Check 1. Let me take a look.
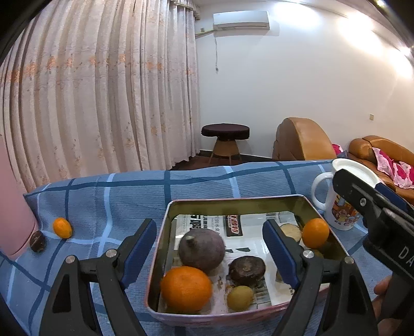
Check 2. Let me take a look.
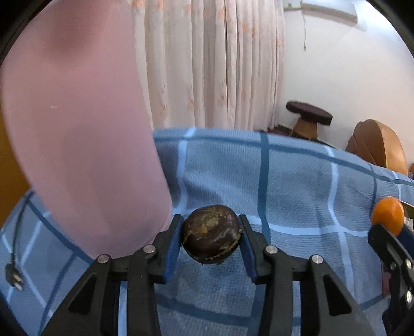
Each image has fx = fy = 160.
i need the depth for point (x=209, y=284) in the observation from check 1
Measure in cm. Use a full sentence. The depth at point (x=209, y=284) in the observation from check 1 is 12.3 cm.
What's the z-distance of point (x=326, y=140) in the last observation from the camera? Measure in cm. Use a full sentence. From where the picture was taken, point (x=326, y=140) in the last observation is about 188.3 cm away.
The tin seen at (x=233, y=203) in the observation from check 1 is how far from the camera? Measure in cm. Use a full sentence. The camera sees the tin seen at (x=233, y=203) in the observation from check 1 at a depth of 21.5 cm.
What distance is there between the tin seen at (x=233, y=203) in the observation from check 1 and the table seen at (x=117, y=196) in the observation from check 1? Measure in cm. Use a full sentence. As the crow flies, the tin seen at (x=233, y=203) in the observation from check 1 to the table seen at (x=117, y=196) in the observation from check 1 is 18.1 cm.
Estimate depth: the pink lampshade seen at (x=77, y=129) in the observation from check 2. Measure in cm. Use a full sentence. Judging by eye, the pink lampshade seen at (x=77, y=129) in the observation from check 2 is 6.3 cm from the camera.
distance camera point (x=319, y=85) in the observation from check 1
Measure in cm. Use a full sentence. Along the camera's viewing axis, point (x=319, y=85) in the observation from check 1 is 155.7 cm out.
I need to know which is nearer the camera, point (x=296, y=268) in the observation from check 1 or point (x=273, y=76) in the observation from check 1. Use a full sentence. Depth-wise, of point (x=296, y=268) in the observation from check 1 and point (x=273, y=76) in the observation from check 1, the nearer is point (x=296, y=268) in the observation from check 1.
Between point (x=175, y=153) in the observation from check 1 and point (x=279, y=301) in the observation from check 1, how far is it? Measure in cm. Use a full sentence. Point (x=279, y=301) in the observation from check 1 and point (x=175, y=153) in the observation from check 1 sit about 204.8 cm from each other.
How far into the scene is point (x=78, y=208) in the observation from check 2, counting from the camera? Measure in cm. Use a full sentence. The photo places point (x=78, y=208) in the observation from check 2 at a depth of 8.3 cm.
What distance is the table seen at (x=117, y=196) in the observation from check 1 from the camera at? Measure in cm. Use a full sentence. The z-distance from the camera to the table seen at (x=117, y=196) in the observation from check 1 is 22.3 cm.
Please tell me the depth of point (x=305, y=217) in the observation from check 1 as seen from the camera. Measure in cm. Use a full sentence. The distance from the camera to point (x=305, y=217) in the observation from check 1 is 20.6 cm.
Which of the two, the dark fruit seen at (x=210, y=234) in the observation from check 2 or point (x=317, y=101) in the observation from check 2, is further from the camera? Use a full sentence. Measured from the camera, the farther of the dark fruit seen at (x=210, y=234) in the observation from check 2 and point (x=317, y=101) in the observation from check 2 is point (x=317, y=101) in the observation from check 2.
